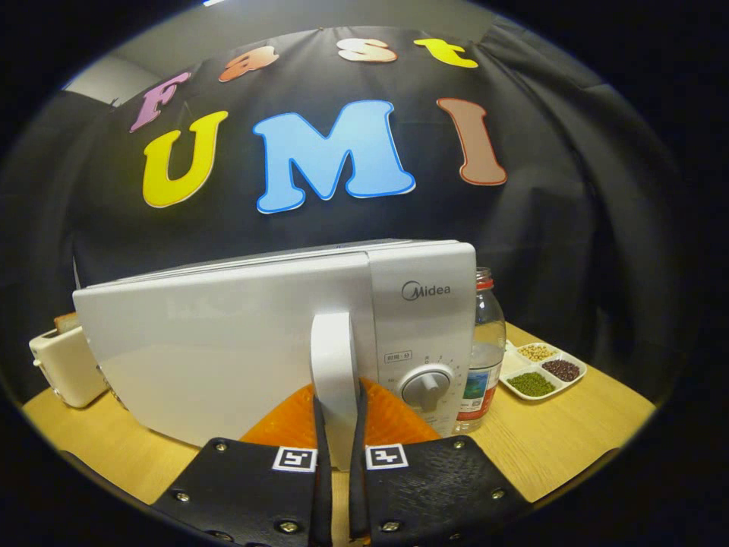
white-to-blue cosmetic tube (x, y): not in the image
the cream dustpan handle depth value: no cream dustpan handle in view
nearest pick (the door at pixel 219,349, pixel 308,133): the door at pixel 219,349
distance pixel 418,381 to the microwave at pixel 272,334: 10.7 centimetres
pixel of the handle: 334,365
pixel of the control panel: 425,327
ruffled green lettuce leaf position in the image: not in the image
